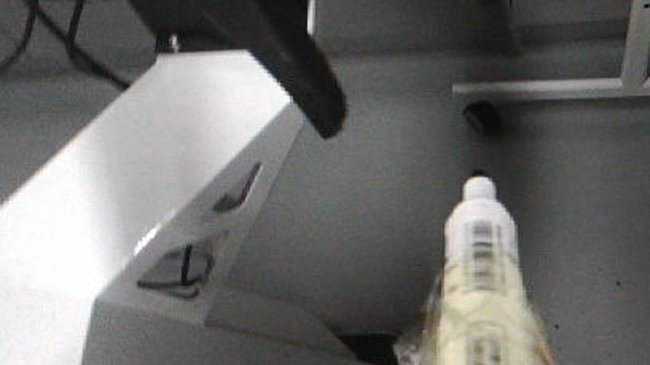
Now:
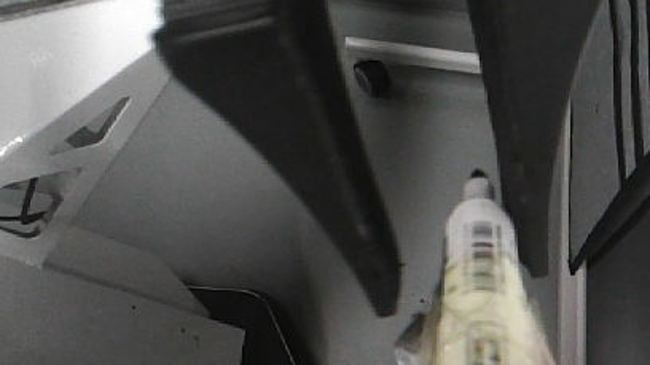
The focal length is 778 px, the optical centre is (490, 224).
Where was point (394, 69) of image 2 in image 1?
[503, 107]
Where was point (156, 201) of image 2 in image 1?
[298, 259]
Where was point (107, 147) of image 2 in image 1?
[248, 210]
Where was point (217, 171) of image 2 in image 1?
[348, 224]
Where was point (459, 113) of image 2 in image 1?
[569, 137]
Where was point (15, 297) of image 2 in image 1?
[184, 355]
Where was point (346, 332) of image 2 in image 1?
hidden
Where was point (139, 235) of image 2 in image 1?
[286, 292]
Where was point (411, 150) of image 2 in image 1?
[527, 180]
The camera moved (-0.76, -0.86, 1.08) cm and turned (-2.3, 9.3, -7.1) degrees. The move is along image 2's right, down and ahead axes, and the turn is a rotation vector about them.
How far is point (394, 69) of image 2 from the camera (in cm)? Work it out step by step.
In image 1: (503, 107)
Lens distortion: small
With the camera's turn undone = (503, 107) rotated by (2.3, -9.3, 7.1) degrees = (393, 68)
Disparity in x = 393 - 394 = -1 px, too small to triangulate
Estimated depth ≈ 130.2 cm
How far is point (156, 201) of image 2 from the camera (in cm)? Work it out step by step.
In image 1: (298, 259)
Lens distortion: small
With the camera's turn undone = (298, 259) rotated by (2.3, -9.3, 7.1) degrees = (156, 195)
Disparity in y = 195 - 201 = -6 px, too small to triangulate
Estimated depth ≈ 118.0 cm
